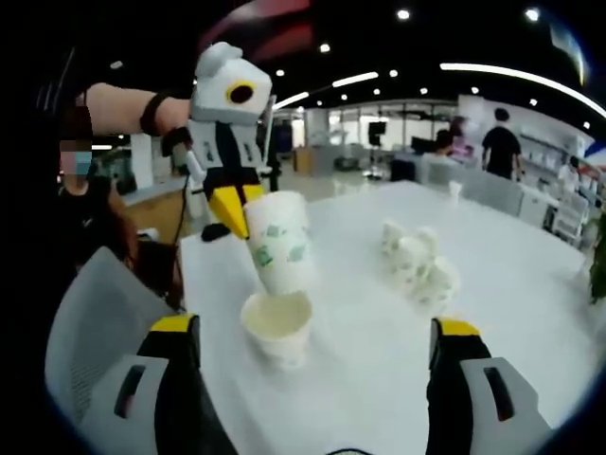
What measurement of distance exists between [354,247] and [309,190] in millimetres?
3602

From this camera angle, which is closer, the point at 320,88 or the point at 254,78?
the point at 254,78

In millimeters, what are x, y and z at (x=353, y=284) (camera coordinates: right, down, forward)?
(71, 95, 341)

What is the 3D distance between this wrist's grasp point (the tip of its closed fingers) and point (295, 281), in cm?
4.3

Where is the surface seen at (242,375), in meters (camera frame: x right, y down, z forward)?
(-0.085, 0.176, 0.186)

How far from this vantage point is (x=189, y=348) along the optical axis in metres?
0.064

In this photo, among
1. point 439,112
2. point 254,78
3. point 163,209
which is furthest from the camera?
point 439,112

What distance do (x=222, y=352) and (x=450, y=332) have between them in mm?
263

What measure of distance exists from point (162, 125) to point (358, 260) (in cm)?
41.3

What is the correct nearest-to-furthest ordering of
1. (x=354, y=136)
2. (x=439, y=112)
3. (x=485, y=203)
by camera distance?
1. (x=485, y=203)
2. (x=439, y=112)
3. (x=354, y=136)

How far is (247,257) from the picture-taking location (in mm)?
433

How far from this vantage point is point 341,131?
17.373 feet

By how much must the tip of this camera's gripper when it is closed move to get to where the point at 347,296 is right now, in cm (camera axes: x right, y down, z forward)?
(4.6, 5.2, 18.8)

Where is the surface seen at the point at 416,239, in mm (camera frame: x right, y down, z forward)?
(175, 15, 311)

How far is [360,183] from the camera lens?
433.6 centimetres

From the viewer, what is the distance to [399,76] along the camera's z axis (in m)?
3.314

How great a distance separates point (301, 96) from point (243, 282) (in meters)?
5.938

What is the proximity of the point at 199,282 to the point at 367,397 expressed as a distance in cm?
35.7

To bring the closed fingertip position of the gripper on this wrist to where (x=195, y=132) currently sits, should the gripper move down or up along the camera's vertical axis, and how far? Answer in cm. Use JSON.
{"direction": "up", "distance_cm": 15.1}

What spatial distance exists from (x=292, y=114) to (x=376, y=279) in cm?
598.2

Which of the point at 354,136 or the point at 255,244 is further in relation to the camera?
the point at 354,136

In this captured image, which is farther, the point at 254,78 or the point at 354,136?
the point at 354,136

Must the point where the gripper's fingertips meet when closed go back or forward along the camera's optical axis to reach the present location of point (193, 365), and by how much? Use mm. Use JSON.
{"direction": "back", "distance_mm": 70}

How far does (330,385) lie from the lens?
17.8 centimetres

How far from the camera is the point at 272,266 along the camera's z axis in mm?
159

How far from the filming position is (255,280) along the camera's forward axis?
361 mm

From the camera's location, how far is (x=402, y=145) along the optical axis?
15.593ft
